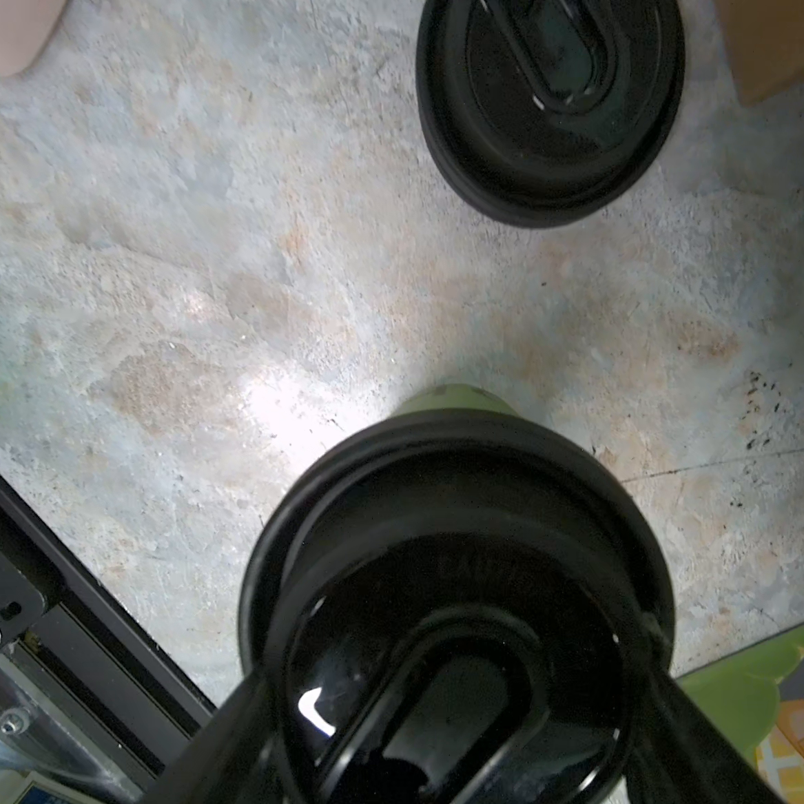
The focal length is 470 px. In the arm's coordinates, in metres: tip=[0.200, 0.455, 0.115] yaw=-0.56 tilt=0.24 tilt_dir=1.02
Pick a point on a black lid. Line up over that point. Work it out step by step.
Black lid: pixel (547, 81)
Where the gripper would land: (448, 672)
Error right in the image ≈ 0.031 m
Error up in the image ≈ 0.130 m
Image right, in the arm's axes = (cos(yaw), sin(yaw)) = (cos(-0.56), sin(-0.56)) = (0.847, -0.531)
Image up, in the arm's axes = (-sin(yaw), cos(yaw)) = (0.531, 0.847)
Move = error right × image right + error up × image up = 0.031 × (0.847, -0.531) + 0.130 × (0.531, 0.847) = (0.095, 0.094) m
Goal = tip + move = (0.200, 0.455) + (0.095, 0.094) = (0.295, 0.549) m
Length of the move = √(0.095² + 0.094²) = 0.134 m
Lined up to begin with (within 0.02 m)? 0.134 ≥ 0.02, so no
